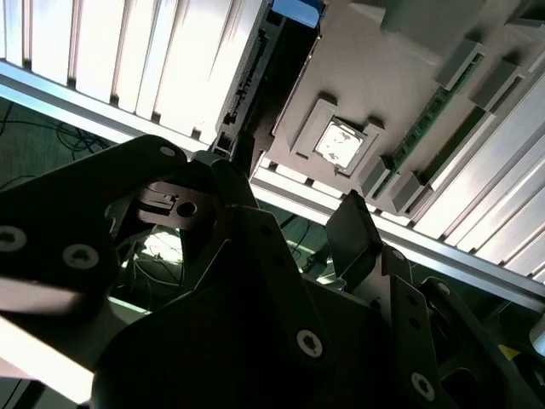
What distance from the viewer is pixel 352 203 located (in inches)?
5.88

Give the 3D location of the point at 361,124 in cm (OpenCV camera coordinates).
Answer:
(7.8, -6.8, 29.2)

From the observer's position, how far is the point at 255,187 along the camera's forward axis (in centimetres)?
34.6

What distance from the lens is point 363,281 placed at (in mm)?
119

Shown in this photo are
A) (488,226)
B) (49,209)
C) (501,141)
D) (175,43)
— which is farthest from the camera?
(488,226)

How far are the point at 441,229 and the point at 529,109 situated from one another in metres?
0.135

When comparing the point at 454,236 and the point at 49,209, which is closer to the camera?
the point at 49,209

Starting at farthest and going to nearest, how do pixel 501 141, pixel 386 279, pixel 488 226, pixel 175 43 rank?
pixel 488 226, pixel 501 141, pixel 175 43, pixel 386 279

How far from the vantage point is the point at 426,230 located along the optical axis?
35.7 centimetres

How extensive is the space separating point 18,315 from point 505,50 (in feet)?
1.066

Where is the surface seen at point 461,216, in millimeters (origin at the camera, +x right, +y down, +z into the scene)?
(195, 14, 345)

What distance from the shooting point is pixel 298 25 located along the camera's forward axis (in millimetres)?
125

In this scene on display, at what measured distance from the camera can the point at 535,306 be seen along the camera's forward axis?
1.311ft

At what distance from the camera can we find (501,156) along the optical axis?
30.6 centimetres

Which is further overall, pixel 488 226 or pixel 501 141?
pixel 488 226

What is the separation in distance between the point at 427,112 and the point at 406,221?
0.123m

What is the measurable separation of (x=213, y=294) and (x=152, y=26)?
0.879 ft

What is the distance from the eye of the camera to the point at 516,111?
0.930 feet

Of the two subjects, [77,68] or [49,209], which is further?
[77,68]

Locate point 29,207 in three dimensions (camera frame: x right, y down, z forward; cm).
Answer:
(-4.9, 0.1, 6.7)

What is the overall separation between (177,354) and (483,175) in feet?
1.119

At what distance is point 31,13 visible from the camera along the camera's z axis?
0.273 m

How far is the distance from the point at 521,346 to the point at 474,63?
180.5 centimetres
